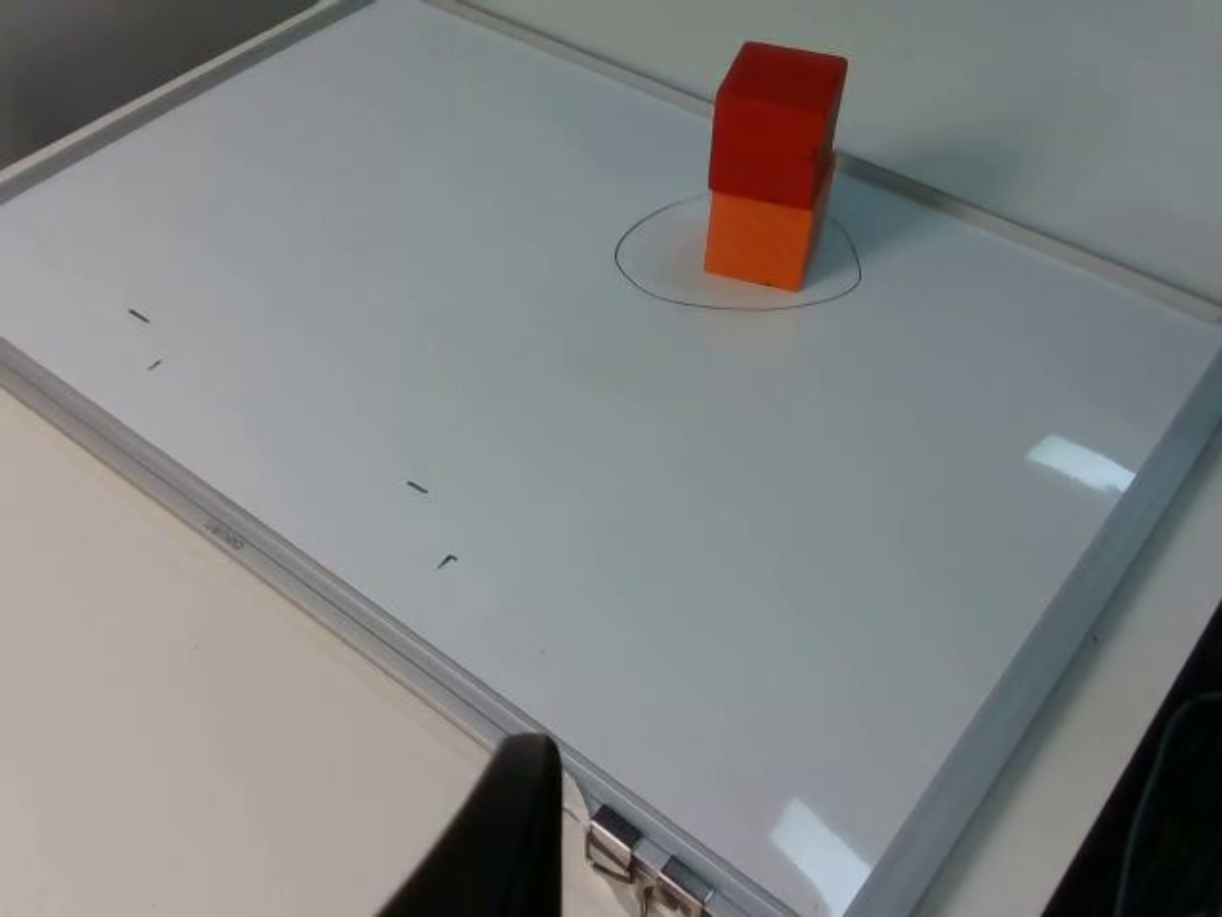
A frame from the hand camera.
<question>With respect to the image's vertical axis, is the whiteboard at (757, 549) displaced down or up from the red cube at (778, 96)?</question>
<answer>Down</answer>
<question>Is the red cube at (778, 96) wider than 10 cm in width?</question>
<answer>No</answer>
